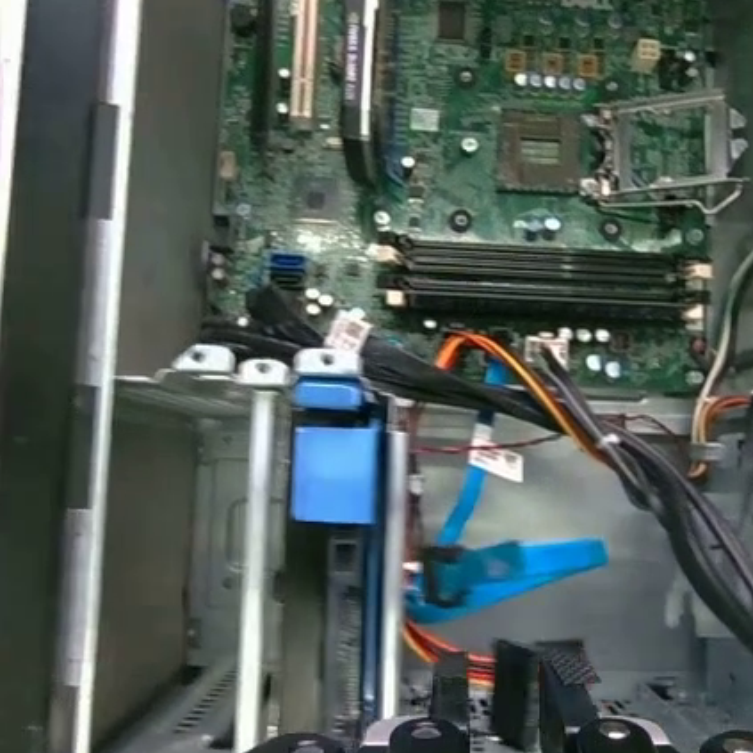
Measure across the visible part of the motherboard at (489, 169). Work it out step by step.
True size ~ 25.0 cm
Edge pixels: (220, 147), (738, 191)
Size in the image = sqrt((738 - 220)**2 + (191 - 147)**2) = 520 px
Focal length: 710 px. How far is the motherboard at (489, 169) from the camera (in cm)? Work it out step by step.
Depth = focal length * true size / size in the image = 710 * 25.0 / 520 = 34.1 cm
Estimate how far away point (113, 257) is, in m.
0.186
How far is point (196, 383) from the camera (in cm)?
21.6
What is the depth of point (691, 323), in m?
0.350
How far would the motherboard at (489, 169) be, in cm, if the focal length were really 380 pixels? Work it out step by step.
Depth = focal length * true size / size in the image = 380 * 25.0 / 520 = 18.3 cm
